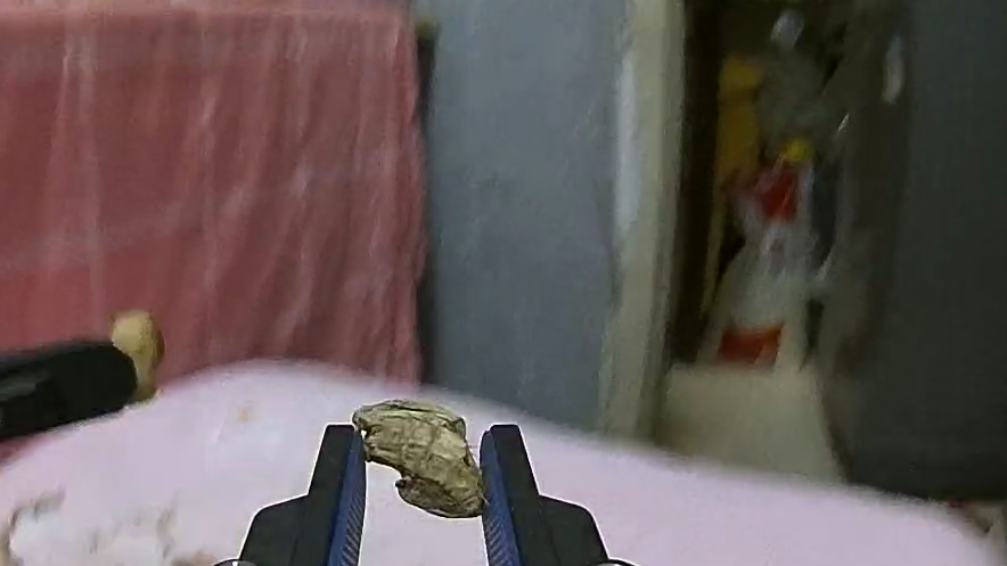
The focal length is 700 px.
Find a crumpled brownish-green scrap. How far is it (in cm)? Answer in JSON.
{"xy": [425, 456], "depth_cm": 11.8}
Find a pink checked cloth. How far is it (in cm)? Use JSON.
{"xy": [54, 167], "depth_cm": 35.1}
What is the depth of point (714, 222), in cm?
150.2
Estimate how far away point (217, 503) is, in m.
0.297
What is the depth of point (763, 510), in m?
0.279
